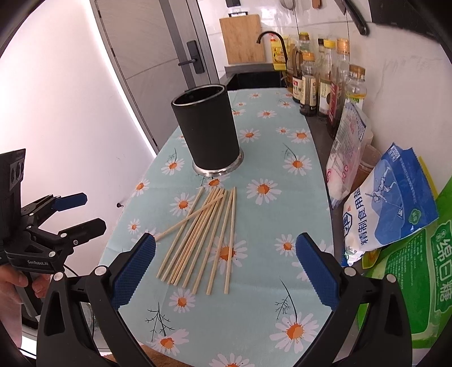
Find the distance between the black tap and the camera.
28.7 inches.
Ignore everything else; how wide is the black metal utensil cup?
3.9 inches.
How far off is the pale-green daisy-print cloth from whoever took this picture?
7.0 inches.
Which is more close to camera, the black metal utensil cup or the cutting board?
The black metal utensil cup.
